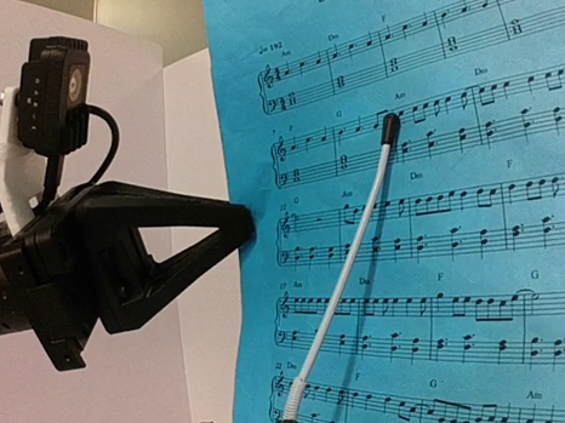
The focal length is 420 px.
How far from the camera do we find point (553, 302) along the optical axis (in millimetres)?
118

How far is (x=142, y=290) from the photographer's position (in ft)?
0.602

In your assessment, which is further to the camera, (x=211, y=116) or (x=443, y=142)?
(x=211, y=116)

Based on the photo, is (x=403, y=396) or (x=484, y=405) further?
(x=403, y=396)

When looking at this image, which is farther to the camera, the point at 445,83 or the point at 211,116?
the point at 211,116

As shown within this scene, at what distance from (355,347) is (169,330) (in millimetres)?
586

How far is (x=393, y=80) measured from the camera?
6.38 inches

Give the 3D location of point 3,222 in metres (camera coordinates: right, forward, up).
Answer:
(-0.147, 0.185, -0.005)

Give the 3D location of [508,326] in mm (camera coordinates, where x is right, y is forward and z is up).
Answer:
(79, 127, -39)

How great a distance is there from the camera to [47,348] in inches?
6.01

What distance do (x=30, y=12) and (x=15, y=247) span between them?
1.807ft

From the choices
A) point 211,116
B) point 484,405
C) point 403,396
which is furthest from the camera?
point 211,116

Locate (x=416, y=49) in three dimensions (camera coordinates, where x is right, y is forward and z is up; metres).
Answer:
(0.055, 0.155, 0.066)

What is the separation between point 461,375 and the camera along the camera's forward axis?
13.5 centimetres

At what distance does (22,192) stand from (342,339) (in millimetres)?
154

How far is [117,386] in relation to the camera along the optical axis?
0.570 m

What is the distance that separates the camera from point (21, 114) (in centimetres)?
14.9

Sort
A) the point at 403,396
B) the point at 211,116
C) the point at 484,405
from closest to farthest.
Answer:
1. the point at 484,405
2. the point at 403,396
3. the point at 211,116

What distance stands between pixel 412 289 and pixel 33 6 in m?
0.648

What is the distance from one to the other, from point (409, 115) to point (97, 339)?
566mm

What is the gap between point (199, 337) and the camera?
0.686 meters

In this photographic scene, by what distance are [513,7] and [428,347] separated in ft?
0.437

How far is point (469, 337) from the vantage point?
0.136 metres
